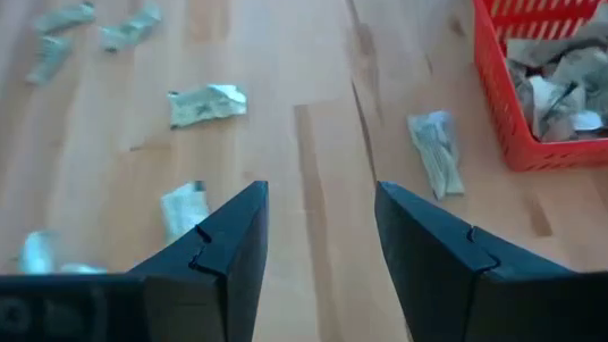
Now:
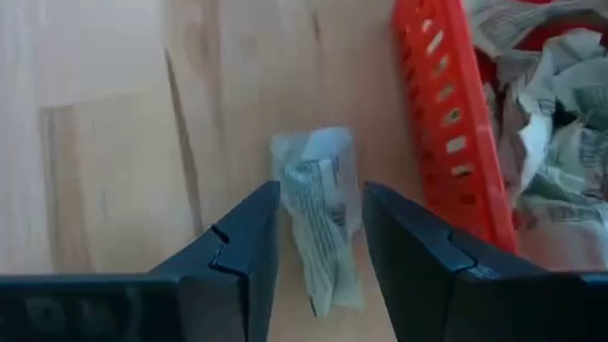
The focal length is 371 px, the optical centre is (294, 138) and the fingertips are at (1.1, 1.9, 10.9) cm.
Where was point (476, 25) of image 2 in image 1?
[526, 55]
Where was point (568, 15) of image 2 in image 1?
[581, 42]
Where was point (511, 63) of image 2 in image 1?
[548, 70]
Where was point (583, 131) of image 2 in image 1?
[582, 90]
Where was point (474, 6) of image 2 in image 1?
[522, 45]
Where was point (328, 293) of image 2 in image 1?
[443, 186]
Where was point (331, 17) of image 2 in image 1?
[439, 62]
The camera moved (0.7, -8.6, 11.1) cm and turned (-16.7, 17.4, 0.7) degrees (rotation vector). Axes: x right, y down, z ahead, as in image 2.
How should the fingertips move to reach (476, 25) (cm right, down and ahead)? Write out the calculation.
Match in image 1: (526, 55)
Lens distortion: small
With the camera's turn undone = (526, 55) rotated by (16.7, -17.4, -0.7) degrees = (404, -53)
Disparity in y = -53 - 25 = -78 px
Pixels from centre = -53 - 138 = -191 px
Depth = (focal length · move down - pixels from centre · move ahead) / disparity = (371 · (-8.6) - (-191) · 11.1) / (-78) = (-3190.6 - (-2120.1)) / (-78) = -1070.5 / (-78) = 13.7 cm
Right of the camera = (x - centre x) · depth / focal length = (476 - 294) · 13.7 / 371 = 6.7 cm
Down from the camera = (y - centre y) · depth / focal length = (25 - 138) · 13.7 / 371 = -4.2 cm
Offset = (right, down, depth) - fingertips = (6.7, -4.2, 13.7) - (1.1, 1.9, 10.9) = (5.6, -6.1, 2.8) cm
If I closed now, would that point be between the fingertips? no
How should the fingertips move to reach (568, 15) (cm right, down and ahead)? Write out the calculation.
Match in image 1: (581, 42)
Lens distortion: small
With the camera's turn undone = (581, 42) rotated by (16.7, -17.4, -0.7) degrees = (451, -61)
Disparity in x = 451 - 568 = -117 px
Pixels from centre = 451 - 294 = 157 px
Depth = (focal length · move right - pixels from centre · move ahead) / disparity = (371 · 0.7 - 157 · 11.1) / (-117) = (259.7 - 1742.7) / (-117) = -1483 / (-117) = 12.7 cm
Right of the camera ≈ 9.6 cm
Down from the camera ≈ -4.2 cm
Offset = (right, down, depth) - fingertips = (9.6, -4.2, 12.7) - (1.1, 1.9, 10.9) = (8.5, -6.1, 1.8) cm
If I closed now, would that point be between the fingertips? no
